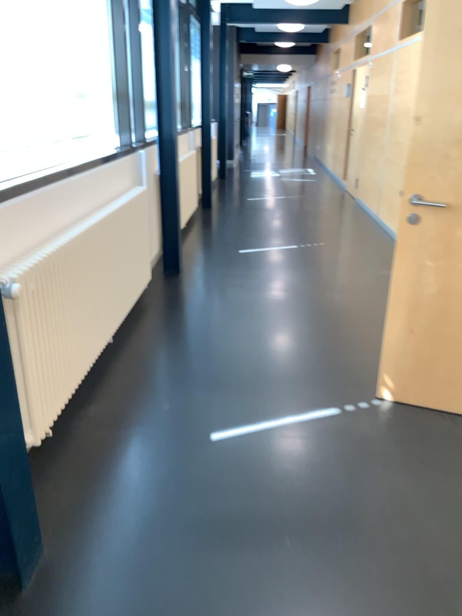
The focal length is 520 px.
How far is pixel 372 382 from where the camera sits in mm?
2879

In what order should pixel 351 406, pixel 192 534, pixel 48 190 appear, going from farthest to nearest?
pixel 351 406 > pixel 48 190 > pixel 192 534

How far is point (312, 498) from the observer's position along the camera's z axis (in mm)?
2016

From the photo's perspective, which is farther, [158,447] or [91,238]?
[91,238]

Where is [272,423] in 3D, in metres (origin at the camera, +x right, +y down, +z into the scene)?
(0.20, 0.59, 2.49)

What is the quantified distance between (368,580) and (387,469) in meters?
0.59

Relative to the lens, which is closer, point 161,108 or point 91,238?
point 91,238

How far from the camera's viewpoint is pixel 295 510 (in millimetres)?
1955

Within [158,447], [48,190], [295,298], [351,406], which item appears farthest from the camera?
[295,298]

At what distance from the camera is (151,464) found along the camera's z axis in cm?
219

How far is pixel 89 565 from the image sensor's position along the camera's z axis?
1.71 m

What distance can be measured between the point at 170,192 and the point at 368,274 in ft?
6.08

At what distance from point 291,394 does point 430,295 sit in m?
0.87

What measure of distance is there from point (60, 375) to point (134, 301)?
157cm

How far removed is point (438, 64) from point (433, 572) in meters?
1.95

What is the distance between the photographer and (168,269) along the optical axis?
462 cm

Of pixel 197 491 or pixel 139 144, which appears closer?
pixel 197 491

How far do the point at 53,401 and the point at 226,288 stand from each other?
2.20 meters

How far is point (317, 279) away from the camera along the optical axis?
4480 millimetres

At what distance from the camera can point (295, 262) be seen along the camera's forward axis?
493 centimetres

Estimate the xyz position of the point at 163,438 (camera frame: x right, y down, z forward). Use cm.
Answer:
(-31, 63, 237)

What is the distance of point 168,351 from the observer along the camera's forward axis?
320 cm

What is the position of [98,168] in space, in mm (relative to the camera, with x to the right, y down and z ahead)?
(-794, -803, 3119)
